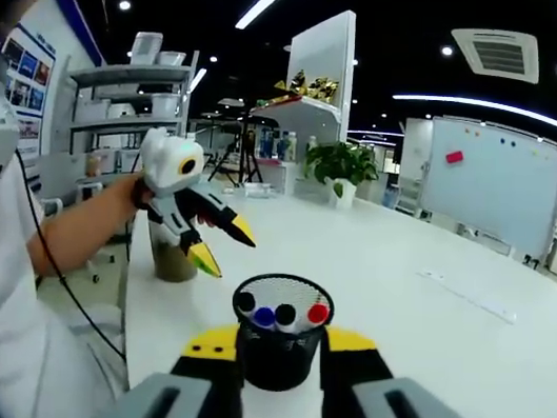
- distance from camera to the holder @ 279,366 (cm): 14.9
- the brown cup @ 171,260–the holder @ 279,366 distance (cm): 24.7
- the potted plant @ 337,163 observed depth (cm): 93.8
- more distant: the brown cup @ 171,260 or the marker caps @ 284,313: brown cup
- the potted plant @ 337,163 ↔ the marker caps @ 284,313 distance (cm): 88.3
